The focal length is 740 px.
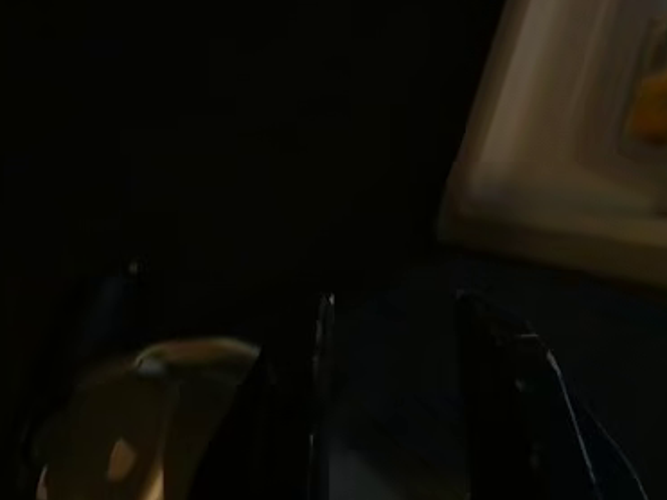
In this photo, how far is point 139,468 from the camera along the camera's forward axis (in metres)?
0.261

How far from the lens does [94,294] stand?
23.94 inches

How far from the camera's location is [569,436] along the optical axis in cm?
7.6

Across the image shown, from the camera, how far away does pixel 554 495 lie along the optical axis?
7.0cm

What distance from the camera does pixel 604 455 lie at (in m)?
0.075

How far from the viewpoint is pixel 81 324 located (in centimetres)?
60.6
